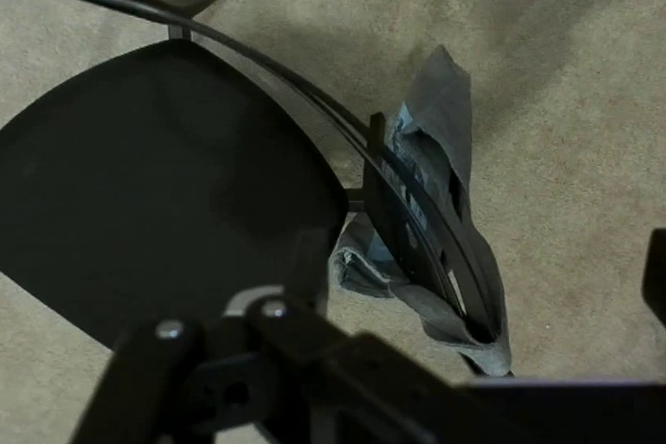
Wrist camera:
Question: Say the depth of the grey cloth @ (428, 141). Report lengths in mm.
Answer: Around 661 mm.

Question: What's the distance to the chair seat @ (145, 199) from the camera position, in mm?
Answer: Around 772 mm.

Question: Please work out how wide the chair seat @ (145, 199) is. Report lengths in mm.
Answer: Around 379 mm.

